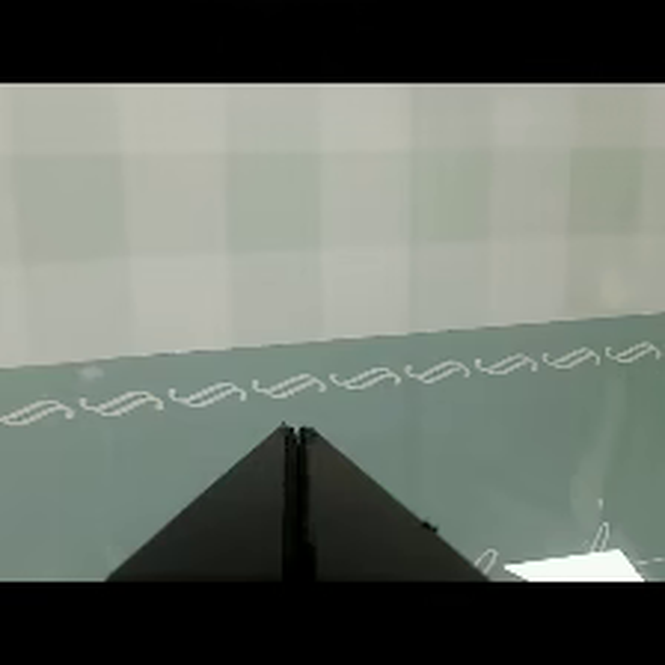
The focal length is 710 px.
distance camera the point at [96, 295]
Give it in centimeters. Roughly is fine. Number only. 28
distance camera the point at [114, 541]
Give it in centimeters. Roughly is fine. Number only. 30
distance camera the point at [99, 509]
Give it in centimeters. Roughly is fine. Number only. 29
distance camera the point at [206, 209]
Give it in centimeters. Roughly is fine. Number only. 28
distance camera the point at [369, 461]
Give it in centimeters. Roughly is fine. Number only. 32
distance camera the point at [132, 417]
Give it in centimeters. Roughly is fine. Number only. 29
